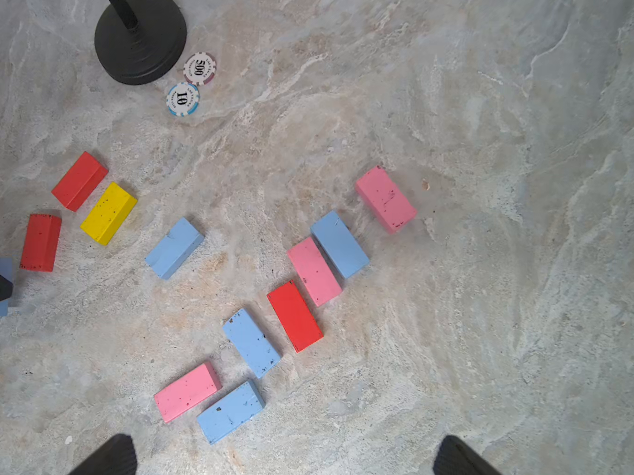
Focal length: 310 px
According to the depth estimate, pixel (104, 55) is 37.4cm from the camera.
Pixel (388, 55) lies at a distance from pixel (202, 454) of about 43.4cm.
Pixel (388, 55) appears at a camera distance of 37.2cm.
